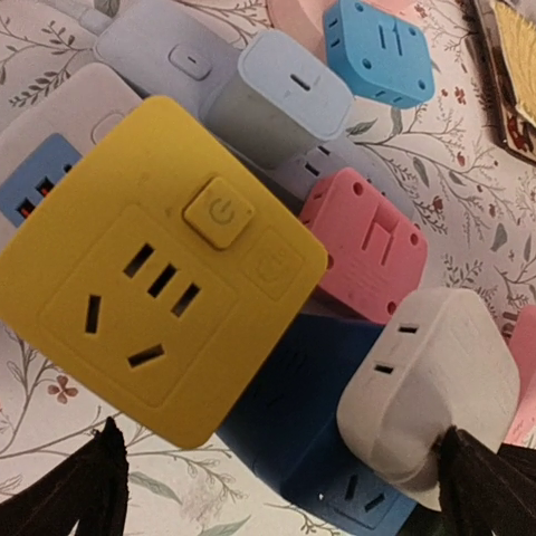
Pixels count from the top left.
Tap the socket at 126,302 on its right side, camera view. Does the socket end up farther or closer, relative to the pink cube at 377,250? Answer in JSON. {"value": "farther"}
Which way should I push the socket to get it farther from the pink cube at 377,250: left or right, from the camera's view? Answer in JSON. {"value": "left"}
Does the pink cube at 377,250 fail to be farther from the lens than the socket? Answer in JSON. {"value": "no"}
After a left-right mirror of this image, would the blue cube at 377,53 sit in the left or right half? Answer in JSON. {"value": "left"}
Reading the image line by line, starting at the top like a page of text, which of the blue cube at 377,53 or the pink cube at 377,250 comes earlier? Answer in JSON. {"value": "the blue cube"}
If a robot cleared objects in order of distance from the camera, nearest first, would the socket be cleared before the blue cube at 377,53? Answer in JSON. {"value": "yes"}
